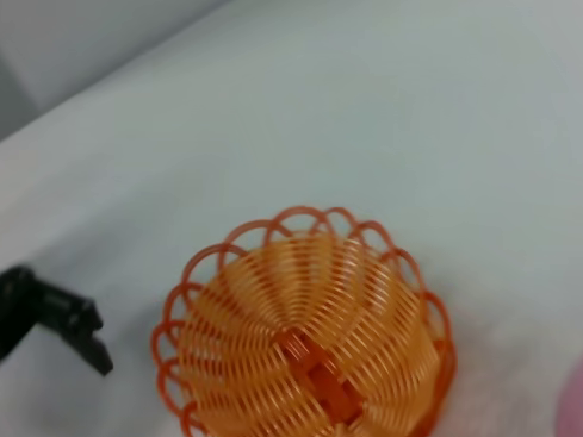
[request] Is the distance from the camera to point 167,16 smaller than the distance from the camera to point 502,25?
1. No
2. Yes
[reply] 1.
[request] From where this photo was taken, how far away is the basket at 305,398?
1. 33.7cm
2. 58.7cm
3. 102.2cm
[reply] 1.
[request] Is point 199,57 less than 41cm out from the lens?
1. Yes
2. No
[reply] 2.
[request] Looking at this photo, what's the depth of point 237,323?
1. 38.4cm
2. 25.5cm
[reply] 1.
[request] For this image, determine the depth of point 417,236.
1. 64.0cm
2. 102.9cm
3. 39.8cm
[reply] 3.
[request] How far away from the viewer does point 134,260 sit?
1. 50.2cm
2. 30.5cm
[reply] 1.
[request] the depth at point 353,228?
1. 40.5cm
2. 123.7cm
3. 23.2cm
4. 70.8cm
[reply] 1.
